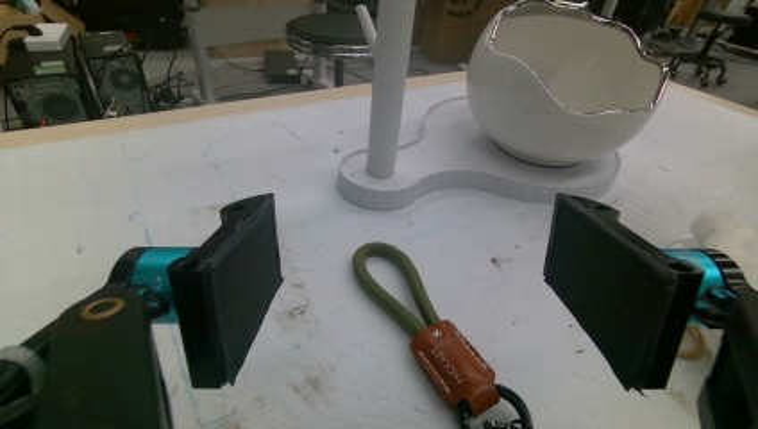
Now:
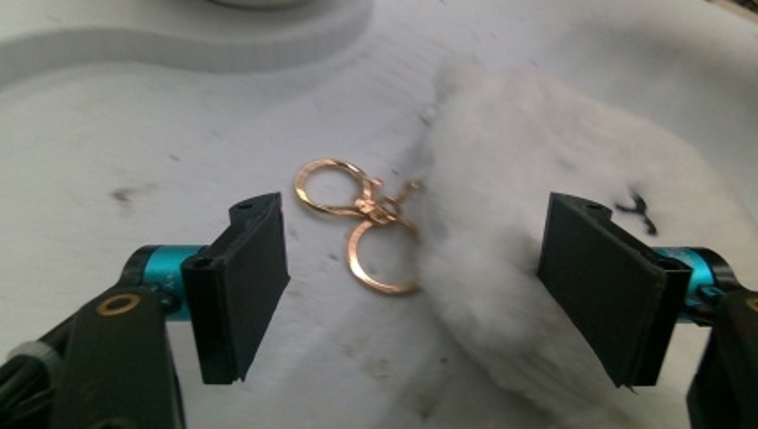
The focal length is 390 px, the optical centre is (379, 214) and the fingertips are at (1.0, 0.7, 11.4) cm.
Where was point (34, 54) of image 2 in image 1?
[438, 181]
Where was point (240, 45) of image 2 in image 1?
[543, 187]
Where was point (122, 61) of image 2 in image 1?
[472, 188]
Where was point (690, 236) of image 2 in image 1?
out of view
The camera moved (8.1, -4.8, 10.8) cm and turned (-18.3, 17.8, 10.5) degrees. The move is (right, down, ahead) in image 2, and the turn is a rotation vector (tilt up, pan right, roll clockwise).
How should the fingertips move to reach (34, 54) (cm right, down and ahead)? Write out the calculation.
Same point in image 1: (438, 181)
Lens distortion: small
Corrected for the turn = (438, 181) rotated by (18.3, -17.8, -10.5) degrees = (295, 47)
Shift in x = 295 - 34 = 261 px
Pixels from centre = 295 - 379 = -84 px
Depth = (focal length * move right - pixels from centre * move ahead) / shift = (390 * 8.1 - (-84) * 10.8) / 261 = (3159 - (-907.2)) / 261 = 4066.2 / 261 = 15.6 cm
Right of the camera = (x - centre x) * depth / focal length = (34 - 379) * 15.6 / 390 = -13.8 cm
Down from the camera = (y - centre y) * depth / focal length = (54 - 214) * 15.6 / 390 = -6.4 cm
Offset = (right, down, depth) - fingertips = (-13.8, -6.4, 15.6) - (1.0, 0.7, 11.4) = (-14.8, -7.1, 4.2) cm
If I closed now, would that point be between the fingertips? no
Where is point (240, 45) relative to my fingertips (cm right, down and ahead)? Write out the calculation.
Same point in image 1: (543, 187)
Lens distortion: small
Corrected for the turn = (543, 187) rotated by (18.3, -17.8, -10.5) degrees = (402, 42)
Shift in x = 402 - 240 = 162 px
Pixels from centre = 402 - 379 = 23 px
Depth = (focal length * move right - pixels from centre * move ahead) / shift = (390 * 8.1 - 23 * 10.8) / 162 = (3159 - 248.4) / 162 = 2910.6 / 162 = 18.0 cm
Right of the camera = (x - centre x) * depth / focal length = (240 - 379) * 18.0 / 390 = -6.4 cm
Down from the camera = (y - centre y) * depth / focal length = (45 - 214) * 18.0 / 390 = -7.8 cm
Offset = (right, down, depth) - fingertips = (-6.4, -7.8, 18.0) - (1.0, 0.7, 11.4) = (-7.4, -8.5, 6.6) cm
If I closed now, would that point be between the fingertips? no
